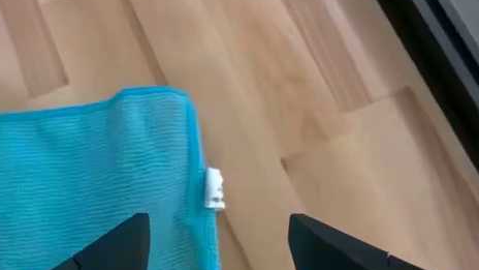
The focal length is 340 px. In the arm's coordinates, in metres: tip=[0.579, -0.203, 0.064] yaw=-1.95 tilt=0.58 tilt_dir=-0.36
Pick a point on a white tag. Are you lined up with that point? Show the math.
White tag: pixel (215, 188)
Going straight down, the gripper lands at: (219, 236)
Gap right in the image: about -0.003 m
Gap up in the image: about 0.023 m
Image right, in the arm's axes = (cos(yaw), sin(yaw)) = (cos(-1.95), sin(-1.95)) = (-0.370, -0.929)
Image up, in the arm's axes = (-sin(yaw), cos(yaw)) = (0.929, -0.370)
Move = gap right * image right + gap up * image up = -0.003 * (-0.370, -0.929) + 0.023 * (0.929, -0.370) = (0.022, -0.006) m
New position = tip + move = (0.579, -0.203) + (0.022, -0.006) = (0.601, -0.209) m
Distance to move = sqrt(0.022^2 + (-0.006)^2) = 0.023 m
Lined up (within 0.02 m)? 0.023 >= 0.02, so no
